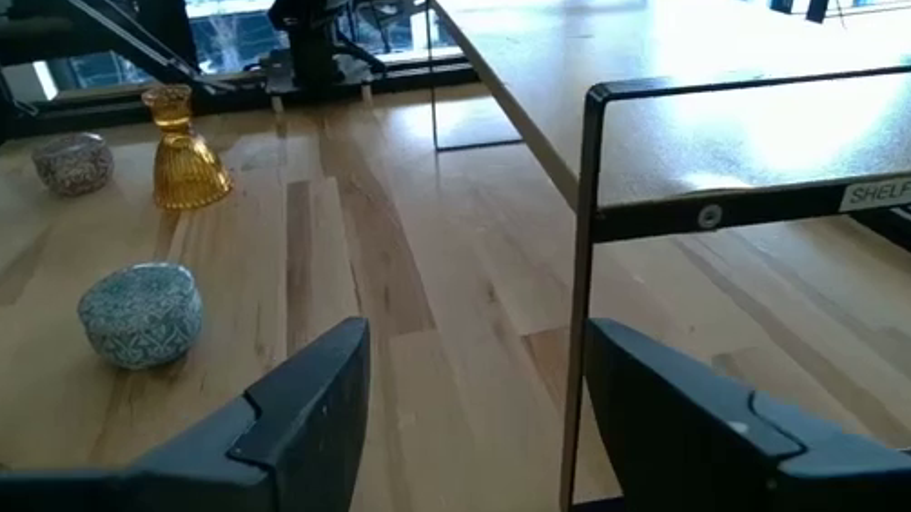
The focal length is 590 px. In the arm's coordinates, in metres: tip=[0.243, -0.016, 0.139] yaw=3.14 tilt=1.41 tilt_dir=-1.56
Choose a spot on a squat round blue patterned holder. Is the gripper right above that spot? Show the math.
Squat round blue patterned holder: pixel (140, 309)
Spot straight below the gripper: below the image
Gap right in the image ≈ -0.180 m
Gap up in the image ≈ 0.172 m
Image right, in the arm's axes = (cos(yaw), sin(yaw)) = (cos(3.14), sin(3.14)) = (-1.000, 0.002)
Image up, in the arm's axes = (-sin(yaw), cos(yaw)) = (-0.002, -1.000)
Move = gap right × image right + gap up × image up = -0.180 × (-1.000, 0.002) + 0.172 × (-0.002, -1.000) = (0.180, -0.172) m
Target = tip + move = (0.243, -0.016) + (0.180, -0.172) = (0.423, -0.188) m
Length of the move = √(0.180² + (-0.172)²) = 0.249 m
Lined up (within 0.02 m)? 0.249 ≥ 0.02, so no
